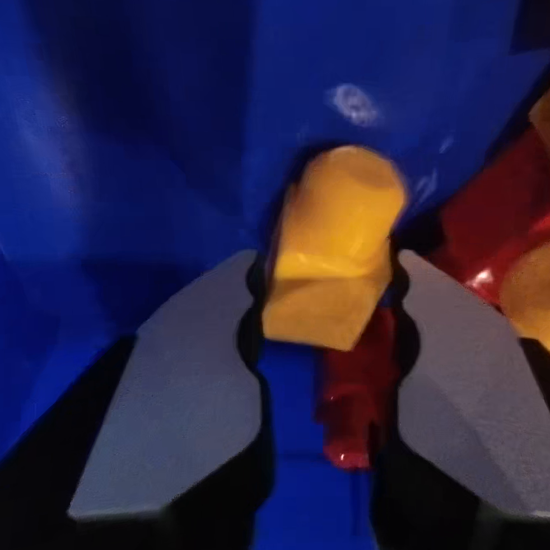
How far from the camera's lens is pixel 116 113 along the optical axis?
0.13 m

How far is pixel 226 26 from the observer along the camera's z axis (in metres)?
0.11

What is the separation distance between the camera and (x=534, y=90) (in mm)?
109

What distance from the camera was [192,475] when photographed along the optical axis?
67 mm

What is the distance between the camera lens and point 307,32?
10.6 cm

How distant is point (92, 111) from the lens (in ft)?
0.42

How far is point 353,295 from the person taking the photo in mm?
121

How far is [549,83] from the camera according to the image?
10.7cm

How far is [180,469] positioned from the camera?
6.9cm
